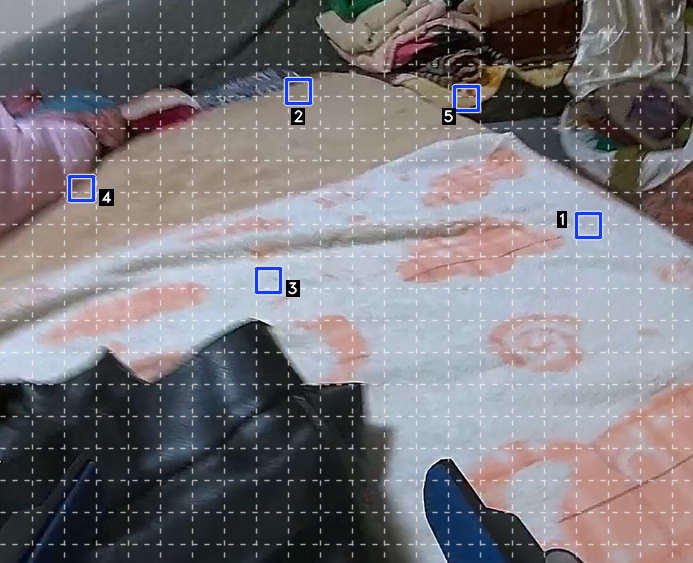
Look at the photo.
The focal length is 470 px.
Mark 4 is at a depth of 40.6 in.
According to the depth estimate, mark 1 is 15.6 in from the camera.
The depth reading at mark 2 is 57.3 in.
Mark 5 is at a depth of 52.9 in.
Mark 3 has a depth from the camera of 16.4 in.
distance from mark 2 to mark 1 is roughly 49.5 in
